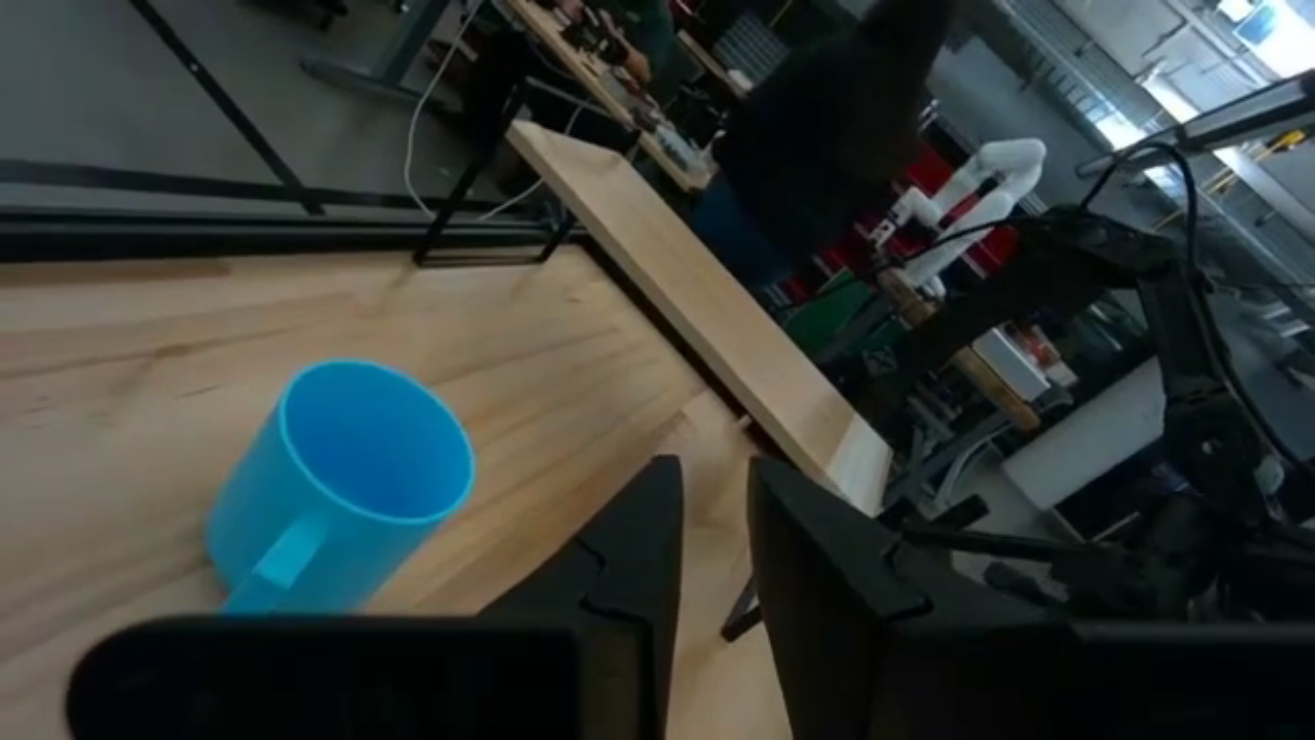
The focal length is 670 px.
Which way should the handle slide to reach the farther side edge of the photo, left or right? Right.
Laying a cloth over one half of the frame, left or right, which half leaves the blue mug uncovered? Right.
If a waterline drawn on the image rose steadily from its bottom edge, which of the handle or the blue mug would it reach first? The handle.
